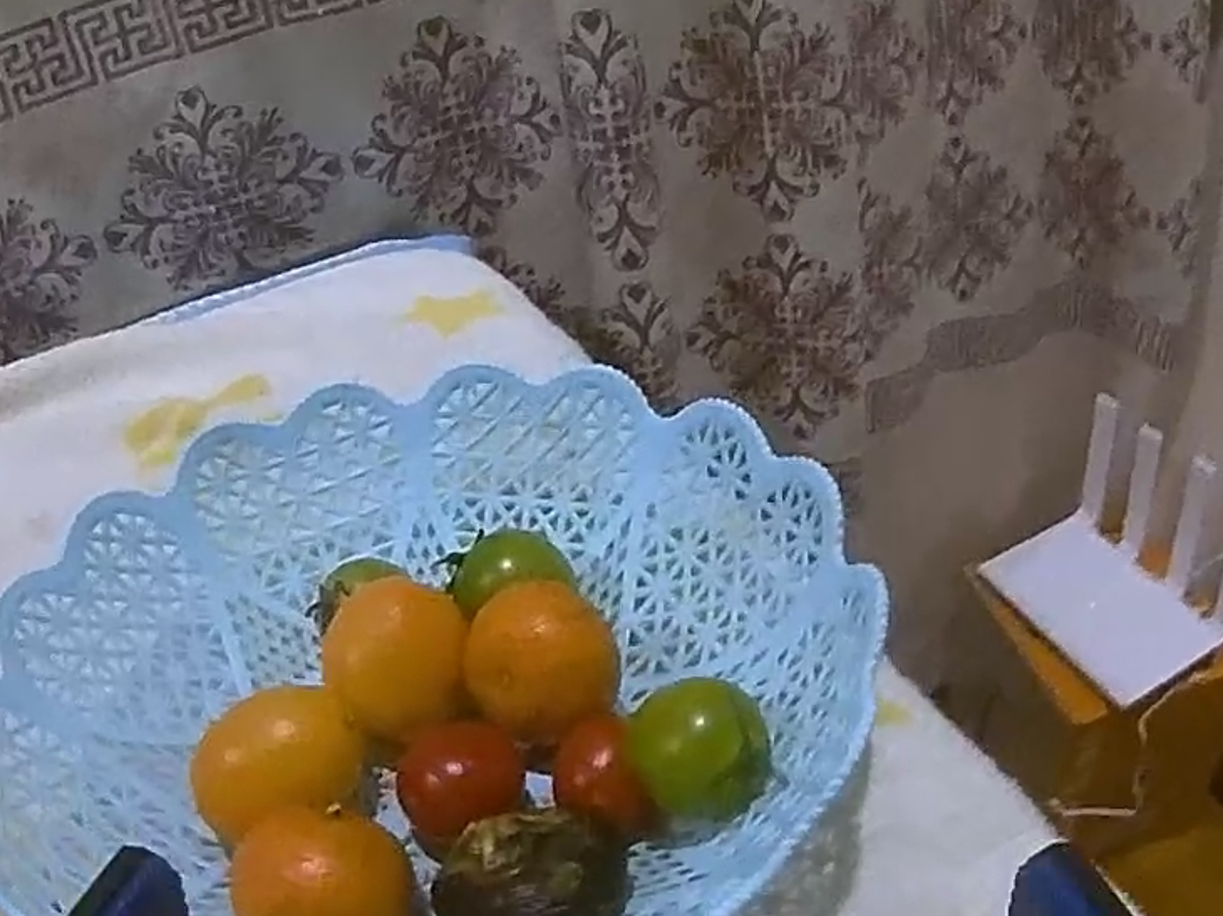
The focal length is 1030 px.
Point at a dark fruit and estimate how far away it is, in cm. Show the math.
Pixel: (530, 890)
Opposite edges: (434, 912), (626, 864)
Size in the image = √((626 - 434)² + (912 - 864)²) = 198 px
Physical size ≈ 4.0 cm
Distance = focal length × physical size / size in the image = 1030 × 4.0 / 198 = 20.8 cm
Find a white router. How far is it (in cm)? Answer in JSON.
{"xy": [1124, 625], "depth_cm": 85.2}
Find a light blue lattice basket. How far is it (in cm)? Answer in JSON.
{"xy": [706, 541], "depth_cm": 27.2}
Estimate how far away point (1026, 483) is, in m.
0.96
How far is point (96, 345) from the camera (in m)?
0.46
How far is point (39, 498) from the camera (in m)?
0.39
